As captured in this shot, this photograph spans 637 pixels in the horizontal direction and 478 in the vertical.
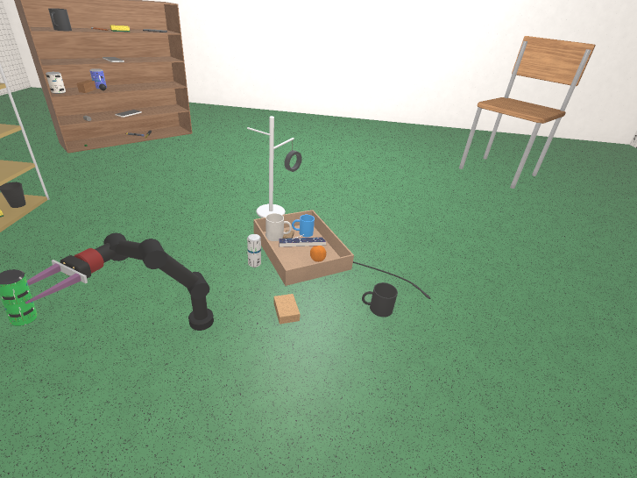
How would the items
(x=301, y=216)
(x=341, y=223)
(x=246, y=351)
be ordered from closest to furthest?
1. (x=246, y=351)
2. (x=301, y=216)
3. (x=341, y=223)

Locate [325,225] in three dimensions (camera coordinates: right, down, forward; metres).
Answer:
(0.032, -0.060, 1.671)

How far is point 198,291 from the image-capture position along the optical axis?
1.107 metres

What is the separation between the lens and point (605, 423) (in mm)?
1031

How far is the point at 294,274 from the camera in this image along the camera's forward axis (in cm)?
140.2

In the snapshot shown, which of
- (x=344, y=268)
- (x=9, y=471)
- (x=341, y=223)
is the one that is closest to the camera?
(x=9, y=471)

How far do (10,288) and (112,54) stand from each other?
85.35 inches

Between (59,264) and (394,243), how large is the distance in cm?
130.0

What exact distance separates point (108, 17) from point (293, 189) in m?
1.619

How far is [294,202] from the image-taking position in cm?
199.5

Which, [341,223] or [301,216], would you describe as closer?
[301,216]

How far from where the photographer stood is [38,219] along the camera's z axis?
1.652 meters

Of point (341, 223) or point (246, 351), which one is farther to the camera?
point (341, 223)

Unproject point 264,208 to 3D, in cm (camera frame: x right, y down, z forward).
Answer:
(-28.1, -15.8, 188.1)

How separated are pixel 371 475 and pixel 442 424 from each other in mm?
253

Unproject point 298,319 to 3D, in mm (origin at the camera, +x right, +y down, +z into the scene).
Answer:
(-70, 279, 1257)

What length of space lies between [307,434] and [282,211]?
3.746 ft

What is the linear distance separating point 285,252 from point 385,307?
523 mm

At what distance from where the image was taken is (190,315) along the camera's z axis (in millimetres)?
1199

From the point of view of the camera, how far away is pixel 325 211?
6.340 feet

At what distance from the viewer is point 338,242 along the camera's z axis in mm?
1582

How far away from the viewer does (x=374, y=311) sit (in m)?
1.316
